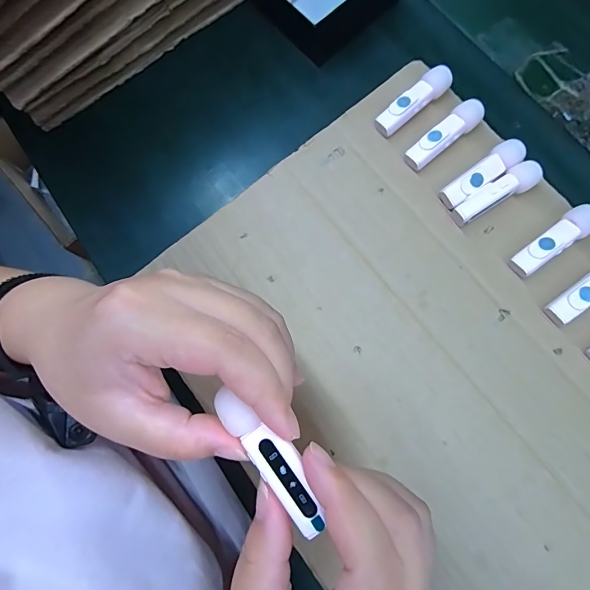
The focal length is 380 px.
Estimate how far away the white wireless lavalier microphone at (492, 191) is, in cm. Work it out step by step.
Edges: (452, 216), (541, 167)
Physical size across the line of sight ≈ 7.2 cm
Apparent size = √((541 - 452)² + (216 - 167)²) = 102 px
Depth = focal length × physical size / apparent size = 380 × 7.2 / 102 = 26.8 cm
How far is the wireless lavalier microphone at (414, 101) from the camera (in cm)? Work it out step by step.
Edges: (379, 131), (450, 70)
Physical size across the line of sight ≈ 7.1 cm
Apparent size = √((450 - 379)² + (131 - 70)²) = 94 px
Depth = focal length × physical size / apparent size = 380 × 7.1 / 94 = 28.7 cm
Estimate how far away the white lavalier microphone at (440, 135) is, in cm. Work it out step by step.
Edges: (409, 166), (481, 103)
Physical size across the line of sight ≈ 7.1 cm
Apparent size = √((481 - 409)² + (166 - 103)²) = 96 px
Depth = focal length × physical size / apparent size = 380 × 7.1 / 96 = 28.1 cm
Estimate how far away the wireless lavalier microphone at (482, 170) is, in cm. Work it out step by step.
Edges: (441, 201), (523, 143)
Physical size across the line of sight ≈ 7.1 cm
Apparent size = √((523 - 441)² + (201 - 143)²) = 100 px
Depth = focal length × physical size / apparent size = 380 × 7.1 / 100 = 27.0 cm
